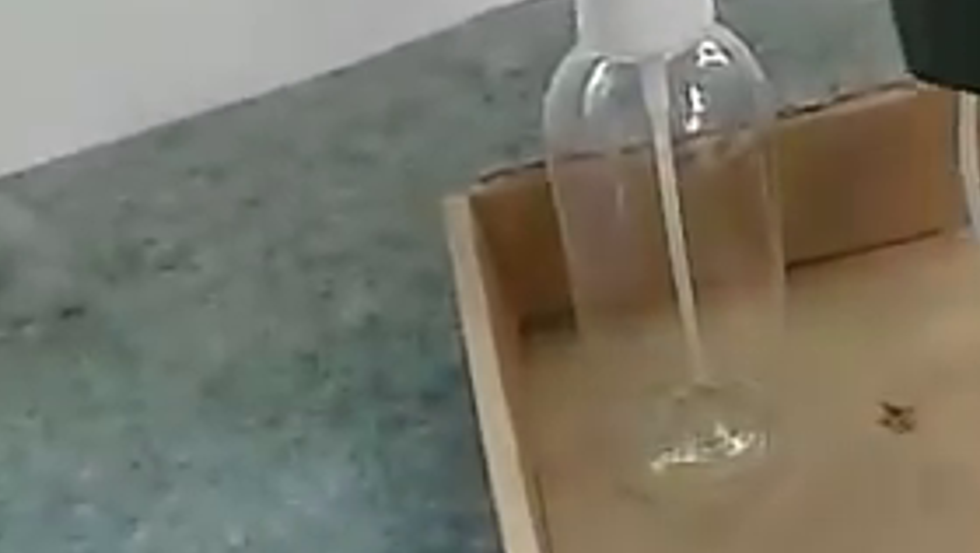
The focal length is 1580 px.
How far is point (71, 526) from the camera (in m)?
0.348
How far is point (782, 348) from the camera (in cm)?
35.2
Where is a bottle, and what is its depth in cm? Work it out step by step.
Position in the image: (663, 103)
Edges: (543, 125), (770, 114)
Span in the image = sqrt((770 - 543)**2 + (125 - 114)**2) = 227 px
Physical span ~ 4.0 cm
Distance from the camera = focal length * physical span / span in the image = 1580 * 4.0 / 227 = 27.8 cm
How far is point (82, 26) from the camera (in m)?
0.438
